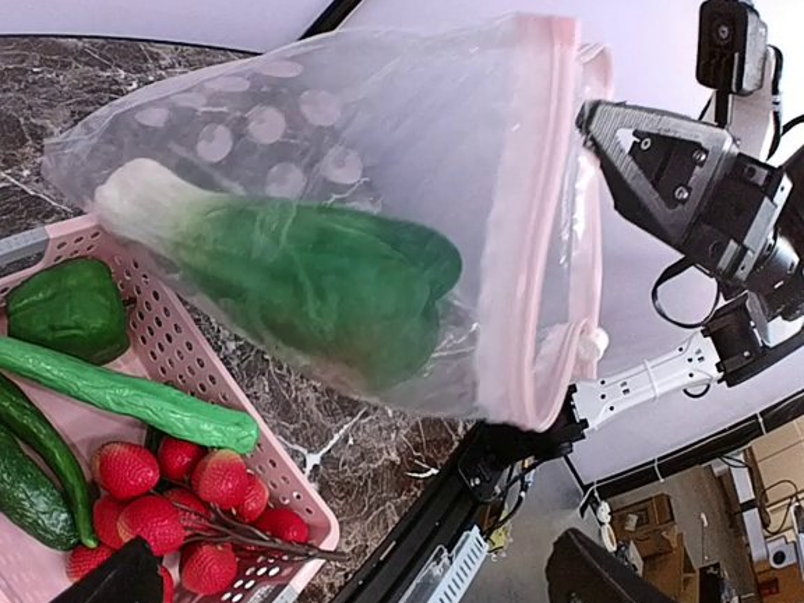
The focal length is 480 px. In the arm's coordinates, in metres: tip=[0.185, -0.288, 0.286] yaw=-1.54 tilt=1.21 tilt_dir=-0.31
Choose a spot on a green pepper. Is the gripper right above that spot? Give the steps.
Green pepper: at (67, 307)
Spot straight below the gripper: (90, 584)
Offset right in the picture ≈ -0.069 m
Offset up in the picture ≈ 0.163 m
Picture right, in the arm's axes = (cos(yaw), sin(yaw)) = (cos(-1.54), sin(-1.54)) = (0.031, -1.000)
Picture up, in the arm's axes = (-sin(yaw), cos(yaw)) = (1.000, 0.031)
Move = offset right · picture right + offset up · picture up = -0.069 · (0.031, -1.000) + 0.163 · (1.000, 0.031) = (0.161, 0.074) m
Goal = tip + move = (0.185, -0.288) + (0.161, 0.074) = (0.346, -0.214) m
Distance to move = √(0.161² + 0.074²) = 0.177 m
Lined up (within 0.02 m)? 0.177 ≥ 0.02, so no
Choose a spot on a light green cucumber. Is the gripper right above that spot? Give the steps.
Light green cucumber: at (92, 385)
Spot straight below the gripper: (90, 584)
Offset right in the picture ≈ -0.036 m
Offset up in the picture ≈ 0.116 m
Picture right, in the arm's axes = (cos(yaw), sin(yaw)) = (cos(-1.54), sin(-1.54)) = (0.031, -1.000)
Picture up, in the arm's axes = (-sin(yaw), cos(yaw)) = (1.000, 0.031)
Move = offset right · picture right + offset up · picture up = -0.036 · (0.031, -1.000) + 0.116 · (1.000, 0.031) = (0.115, 0.040) m
Goal = tip + move = (0.185, -0.288) + (0.115, 0.040) = (0.300, -0.248) m
Distance to move = √(0.115² + 0.040²) = 0.122 m
Lined up (within 0.02 m)? 0.122 ≥ 0.02, so no
